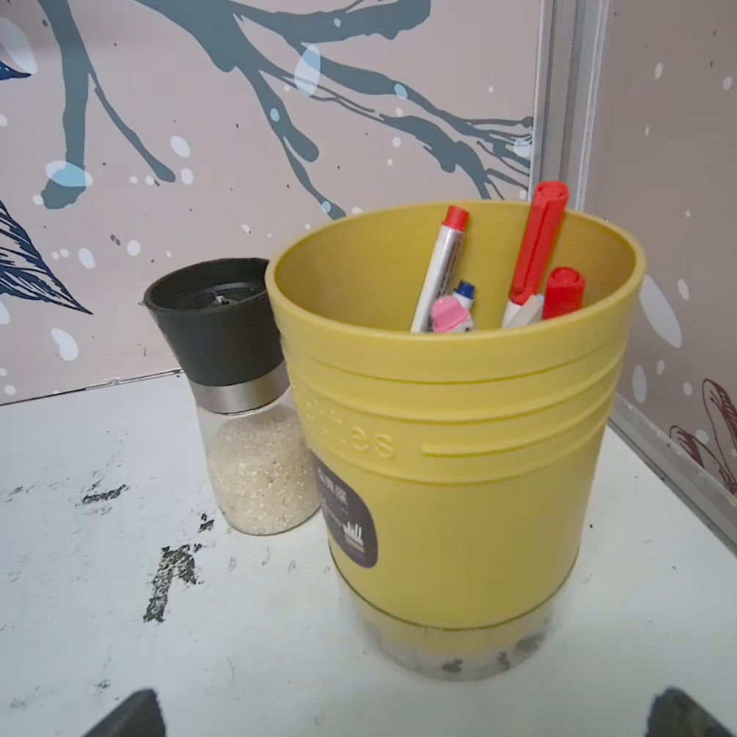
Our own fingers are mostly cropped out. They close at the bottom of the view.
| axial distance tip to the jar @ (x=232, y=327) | 14.4 cm |
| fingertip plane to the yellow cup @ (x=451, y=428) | 5.1 cm |
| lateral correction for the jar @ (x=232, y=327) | left |
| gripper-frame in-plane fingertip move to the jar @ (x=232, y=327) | left: 7.2 cm; up: 3.1 cm |
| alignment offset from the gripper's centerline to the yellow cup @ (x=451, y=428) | right: 1.3 cm; up: 3.2 cm |
